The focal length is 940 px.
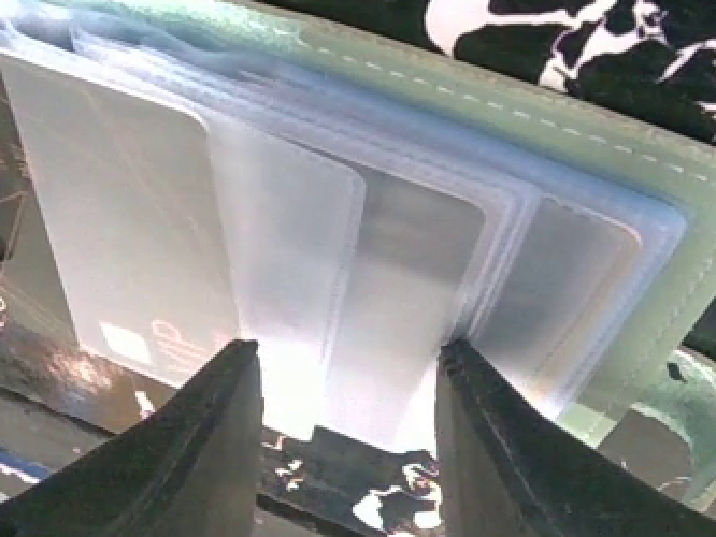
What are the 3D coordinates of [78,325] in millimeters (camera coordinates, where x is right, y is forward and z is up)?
(-58, 195, -12)

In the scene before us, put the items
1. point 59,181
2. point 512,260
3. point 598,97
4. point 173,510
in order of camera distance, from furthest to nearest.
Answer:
point 59,181
point 512,260
point 598,97
point 173,510

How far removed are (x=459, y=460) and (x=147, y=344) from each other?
0.09 m

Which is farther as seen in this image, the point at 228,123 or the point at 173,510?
the point at 228,123

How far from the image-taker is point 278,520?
0.31 m

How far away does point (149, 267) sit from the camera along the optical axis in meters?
0.16

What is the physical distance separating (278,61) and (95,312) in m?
0.09

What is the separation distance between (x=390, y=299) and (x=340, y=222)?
0.02m

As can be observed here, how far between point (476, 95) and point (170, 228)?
6.0 cm

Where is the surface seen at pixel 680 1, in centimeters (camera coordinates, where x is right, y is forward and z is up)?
(3.1, 9.0, 2.6)

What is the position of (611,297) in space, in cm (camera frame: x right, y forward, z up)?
(3.4, 12.4, -0.4)

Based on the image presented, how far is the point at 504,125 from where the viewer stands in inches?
4.25

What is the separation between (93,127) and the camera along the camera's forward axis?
13.1cm

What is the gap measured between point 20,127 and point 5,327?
0.387ft

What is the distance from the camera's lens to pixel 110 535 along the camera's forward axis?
73 mm

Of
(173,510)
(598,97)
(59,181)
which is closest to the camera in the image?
(173,510)

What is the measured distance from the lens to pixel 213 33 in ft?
0.37

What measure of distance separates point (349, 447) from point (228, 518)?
0.11 m

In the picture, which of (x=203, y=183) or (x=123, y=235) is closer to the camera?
(x=203, y=183)

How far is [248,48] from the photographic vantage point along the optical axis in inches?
4.47

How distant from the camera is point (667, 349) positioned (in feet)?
0.43

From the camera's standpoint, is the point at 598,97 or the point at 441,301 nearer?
the point at 598,97

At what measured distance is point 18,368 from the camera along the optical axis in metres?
0.27
